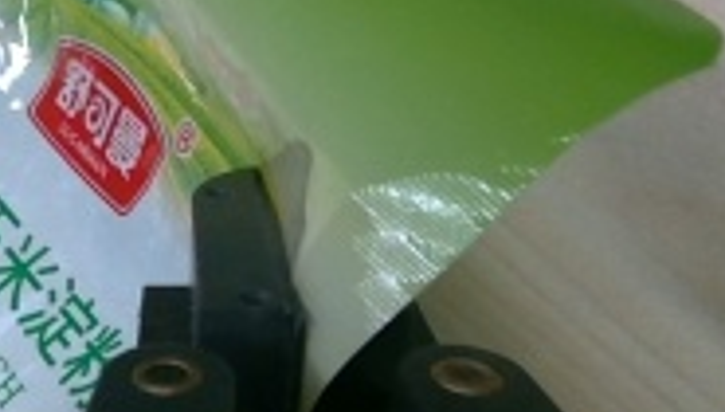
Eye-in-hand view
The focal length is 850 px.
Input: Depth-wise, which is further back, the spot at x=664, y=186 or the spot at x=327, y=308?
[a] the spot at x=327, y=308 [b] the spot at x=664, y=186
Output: [b] the spot at x=664, y=186
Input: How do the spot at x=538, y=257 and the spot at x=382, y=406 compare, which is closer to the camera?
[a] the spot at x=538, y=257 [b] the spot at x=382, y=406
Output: [b] the spot at x=382, y=406
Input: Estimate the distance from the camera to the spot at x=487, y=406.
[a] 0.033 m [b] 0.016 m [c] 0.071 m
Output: [c] 0.071 m
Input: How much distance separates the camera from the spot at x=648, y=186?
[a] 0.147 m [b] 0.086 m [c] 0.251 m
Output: [a] 0.147 m
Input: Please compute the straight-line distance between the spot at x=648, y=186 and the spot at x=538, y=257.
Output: 0.020 m
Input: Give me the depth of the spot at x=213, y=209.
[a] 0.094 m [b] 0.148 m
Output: [a] 0.094 m
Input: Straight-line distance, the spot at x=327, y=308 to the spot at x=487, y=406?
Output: 0.018 m
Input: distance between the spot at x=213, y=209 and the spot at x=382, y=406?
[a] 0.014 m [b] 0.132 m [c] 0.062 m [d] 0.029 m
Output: [d] 0.029 m
